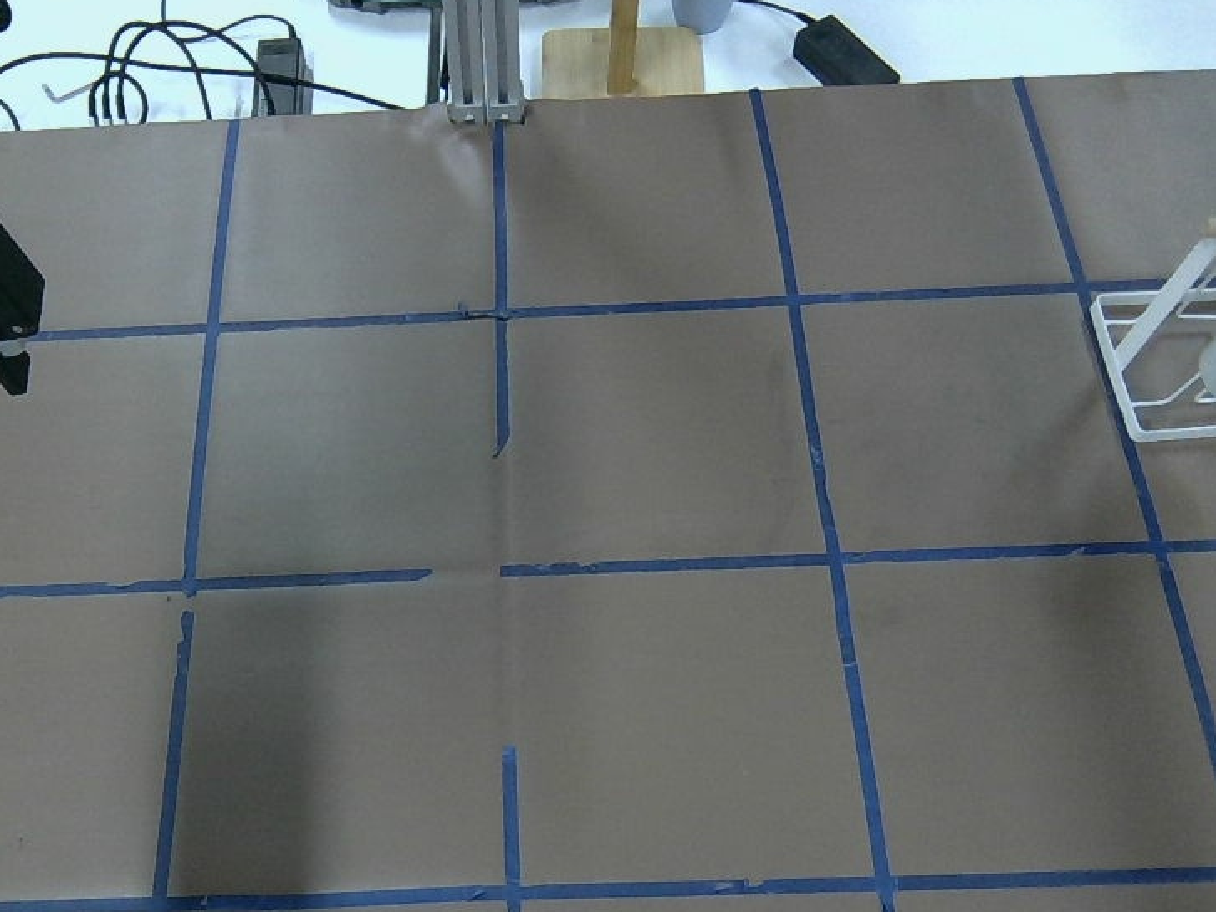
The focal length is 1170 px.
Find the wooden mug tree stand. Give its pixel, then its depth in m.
(623, 57), 1.141 m
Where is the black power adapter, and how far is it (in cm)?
(828, 49), 116.4 cm
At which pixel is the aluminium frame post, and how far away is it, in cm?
(482, 25), 97.2 cm
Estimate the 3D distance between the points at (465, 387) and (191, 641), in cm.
29.9
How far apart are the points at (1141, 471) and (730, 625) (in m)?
0.340
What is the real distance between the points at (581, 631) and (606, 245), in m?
0.357
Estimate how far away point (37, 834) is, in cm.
82.6
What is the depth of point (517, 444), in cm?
93.0
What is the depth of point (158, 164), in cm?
107.6
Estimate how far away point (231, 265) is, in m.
1.021
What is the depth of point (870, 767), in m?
0.808
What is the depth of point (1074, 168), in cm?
100.5
